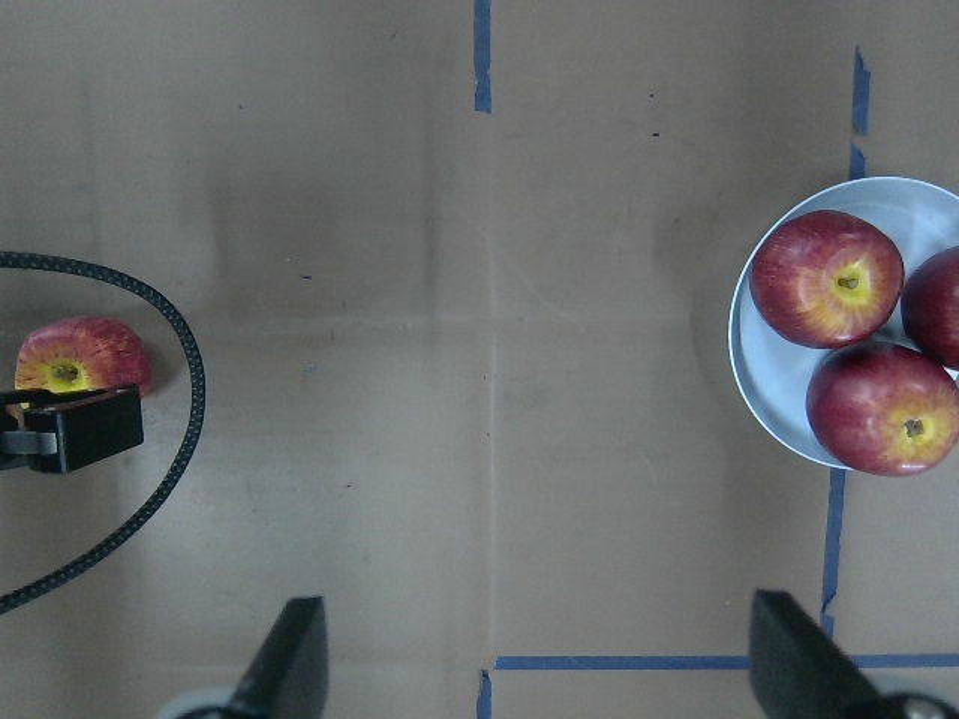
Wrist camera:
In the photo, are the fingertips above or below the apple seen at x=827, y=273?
below

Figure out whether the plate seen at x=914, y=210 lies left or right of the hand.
right

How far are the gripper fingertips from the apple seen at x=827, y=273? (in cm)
29.7 cm

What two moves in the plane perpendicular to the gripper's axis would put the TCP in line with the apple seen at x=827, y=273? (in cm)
right: 17.5 cm, up: 8.5 cm

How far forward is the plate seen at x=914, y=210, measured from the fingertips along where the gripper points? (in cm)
28.5 cm

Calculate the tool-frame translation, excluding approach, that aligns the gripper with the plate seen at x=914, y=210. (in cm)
right: 25.8 cm, up: 12.6 cm

